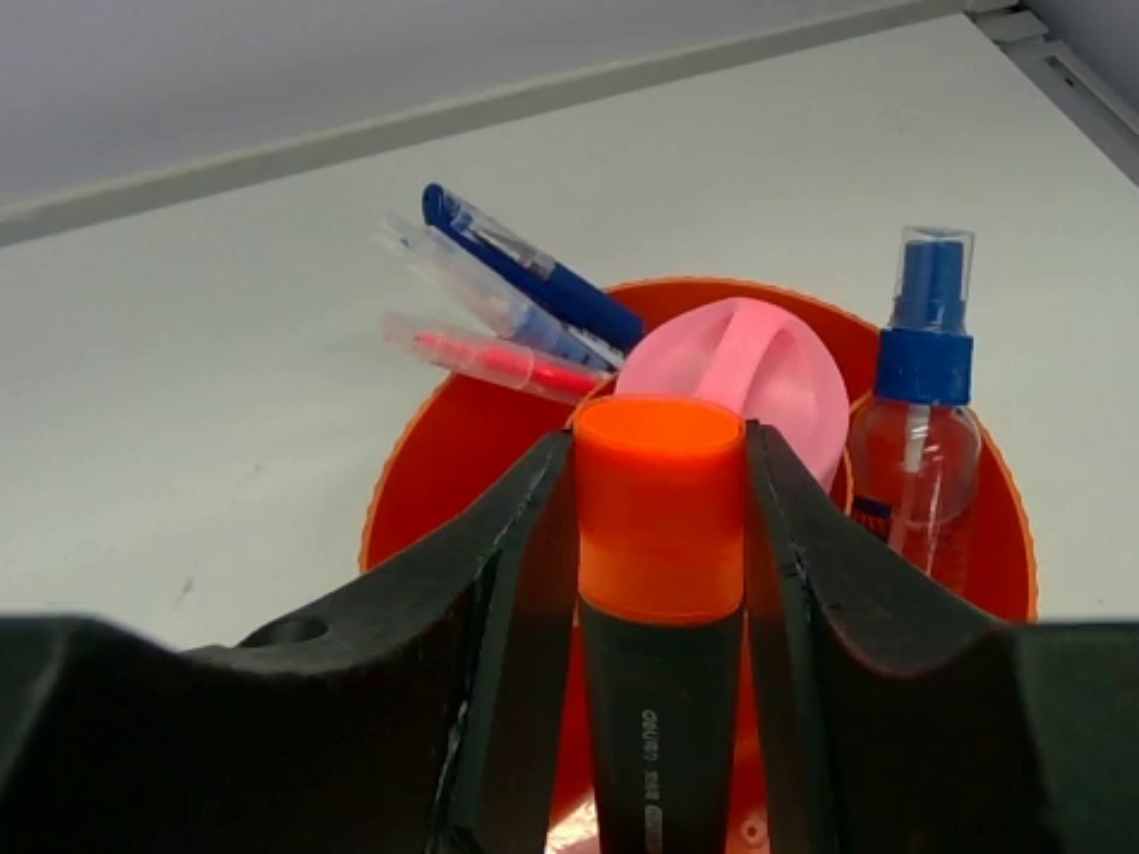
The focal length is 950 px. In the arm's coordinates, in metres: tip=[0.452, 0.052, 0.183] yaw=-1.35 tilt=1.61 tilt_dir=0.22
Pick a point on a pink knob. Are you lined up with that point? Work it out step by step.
Pink knob: at (739, 377)
Where the gripper would land if lowered vertically: (661, 453)
Error right in the image ≈ 0.012 m
Error up in the image ≈ 0.014 m
Image right, in the arm's axes = (cos(yaw), sin(yaw)) = (cos(-1.35), sin(-1.35)) = (0.219, -0.976)
Image up, in the arm's axes = (-sin(yaw), cos(yaw)) = (0.976, 0.219)
Move = error right · image right + error up · image up = 0.012 · (0.219, -0.976) + 0.014 · (0.976, 0.219) = (0.016, -0.009) m
New position = tip + move = (0.452, 0.052) + (0.016, -0.009) = (0.468, 0.043) m
Distance to move = √(0.016² + (-0.009)²) = 0.018 m
Lined up (within 0.02 m)? 0.018 < 0.02, so yes
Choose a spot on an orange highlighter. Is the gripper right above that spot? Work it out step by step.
Orange highlighter: at (658, 708)
Where the gripper would land if lowered vertically: (661, 453)
Error right in the image ≈ -0.001 m
Error up in the image ≈ -0.033 m
Image right, in the arm's axes = (cos(yaw), sin(yaw)) = (cos(-1.35), sin(-1.35)) = (0.219, -0.976)
Image up, in the arm's axes = (-sin(yaw), cos(yaw)) = (0.976, 0.219)
Move = error right · image right + error up · image up = -0.001 · (0.219, -0.976) + (-0.033) · (0.976, 0.219) = (-0.032, -0.006) m
New position = tip + move = (0.452, 0.052) + (-0.032, -0.006) = (0.420, 0.046) m
Distance to move = √((-0.032)² + (-0.006)²) = 0.033 m
Lined up (within 0.02 m)? 0.033 ≥ 0.02, so no
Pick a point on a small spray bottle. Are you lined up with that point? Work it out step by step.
Small spray bottle: at (919, 394)
Where the gripper would land if lowered vertically: (661, 453)
Error right in the image ≈ 0.056 m
Error up in the image ≈ 0.049 m
Image right, in the arm's axes = (cos(yaw), sin(yaw)) = (cos(-1.35), sin(-1.35)) = (0.219, -0.976)
Image up, in the arm's axes = (-sin(yaw), cos(yaw)) = (0.976, 0.219)
Move = error right · image right + error up · image up = 0.056 · (0.219, -0.976) + 0.049 · (0.976, 0.219) = (0.060, -0.044) m
New position = tip + move = (0.452, 0.052) + (0.060, -0.044) = (0.512, 0.008) m
Distance to move = √(0.060² + (-0.044)²) = 0.074 m
Lined up (within 0.02 m)? 0.074 ≥ 0.02, so no
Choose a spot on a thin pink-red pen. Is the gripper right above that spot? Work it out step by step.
Thin pink-red pen: at (487, 356)
Where the gripper would land if lowered vertically: (661, 453)
Error right in the image ≈ -0.040 m
Error up in the image ≈ 0.049 m
Image right, in the arm's axes = (cos(yaw), sin(yaw)) = (cos(-1.35), sin(-1.35)) = (0.219, -0.976)
Image up, in the arm's axes = (-sin(yaw), cos(yaw)) = (0.976, 0.219)
Move = error right · image right + error up · image up = -0.040 · (0.219, -0.976) + 0.049 · (0.976, 0.219) = (0.039, 0.050) m
New position = tip + move = (0.452, 0.052) + (0.039, 0.050) = (0.491, 0.102) m
Distance to move = √(0.039² + 0.050²) = 0.063 m
Lined up (within 0.02 m)? 0.063 ≥ 0.02, so no
